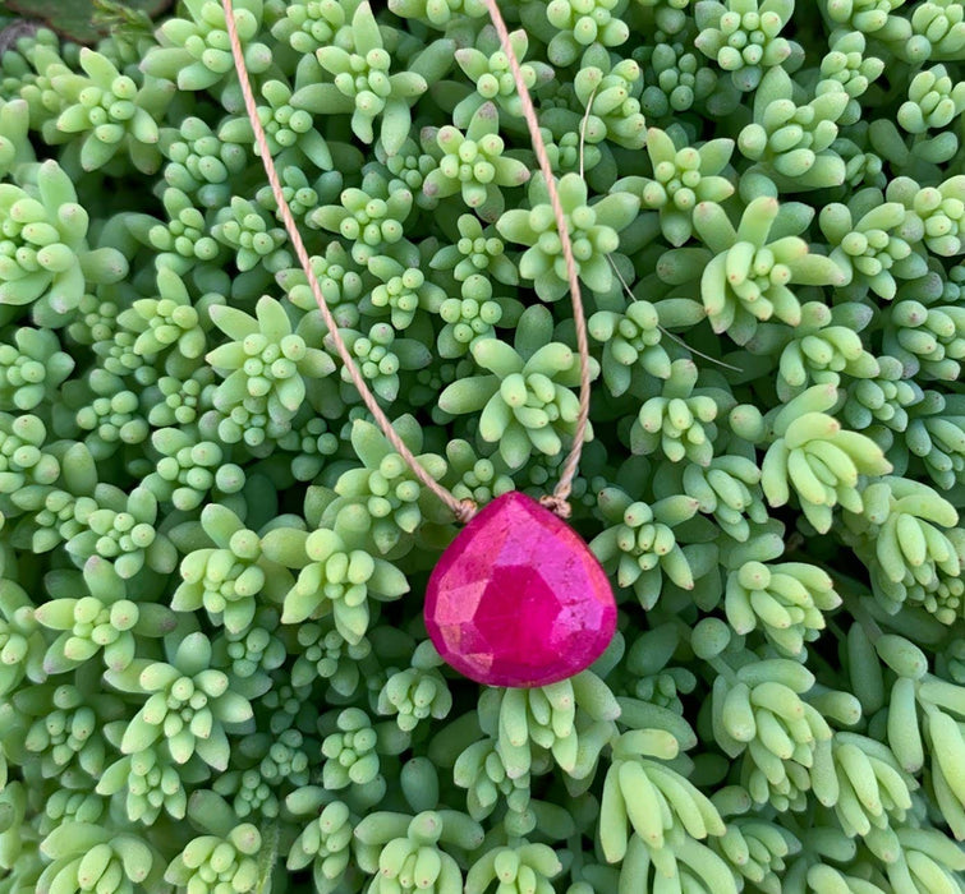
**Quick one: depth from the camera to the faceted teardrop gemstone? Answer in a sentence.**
The camera is 120 mm from the faceted teardrop gemstone.

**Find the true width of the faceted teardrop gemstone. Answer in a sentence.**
My estimate is 15 mm.

